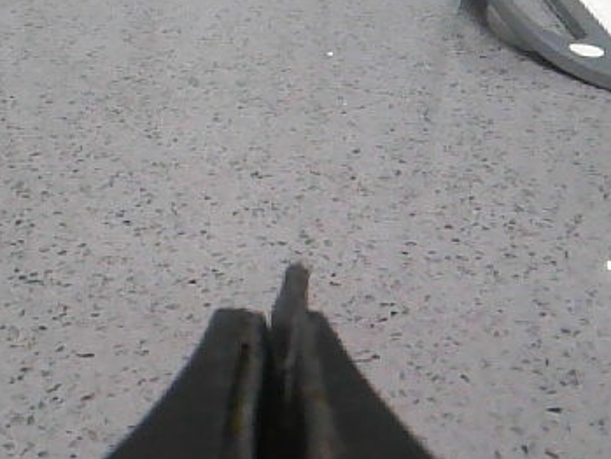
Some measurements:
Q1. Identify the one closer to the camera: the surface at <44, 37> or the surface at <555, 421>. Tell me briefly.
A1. That's the surface at <555, 421>.

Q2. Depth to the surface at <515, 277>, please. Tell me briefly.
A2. 25.0 centimeters from the camera.

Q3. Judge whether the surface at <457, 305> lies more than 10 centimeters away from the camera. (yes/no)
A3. yes

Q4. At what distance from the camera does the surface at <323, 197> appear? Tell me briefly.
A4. Roughly 28.2 centimeters from the viewpoint.

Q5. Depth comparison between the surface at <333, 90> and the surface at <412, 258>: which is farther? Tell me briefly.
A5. Looks like the surface at <333, 90>.

